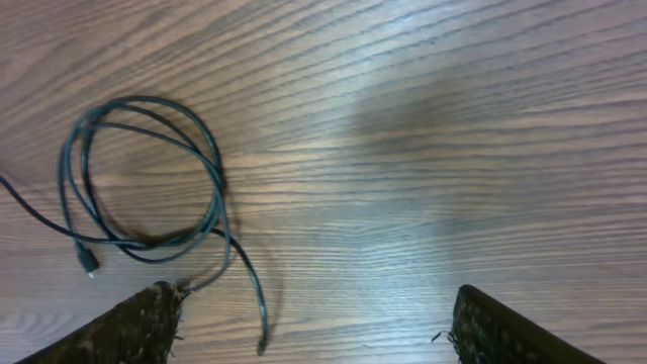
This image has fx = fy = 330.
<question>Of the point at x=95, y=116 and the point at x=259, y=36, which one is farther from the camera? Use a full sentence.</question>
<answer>From the camera's viewpoint, the farther of the point at x=259, y=36 and the point at x=95, y=116 is the point at x=95, y=116.</answer>
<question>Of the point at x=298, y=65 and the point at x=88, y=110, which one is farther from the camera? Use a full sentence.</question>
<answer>From the camera's viewpoint, the farther of the point at x=88, y=110 and the point at x=298, y=65 is the point at x=88, y=110.</answer>
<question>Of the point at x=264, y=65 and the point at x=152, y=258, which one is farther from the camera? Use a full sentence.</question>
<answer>From the camera's viewpoint, the farther of the point at x=152, y=258 and the point at x=264, y=65 is the point at x=152, y=258.</answer>
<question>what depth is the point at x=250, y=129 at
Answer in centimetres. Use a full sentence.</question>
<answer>The point at x=250, y=129 sits 26.1 centimeters from the camera.</answer>
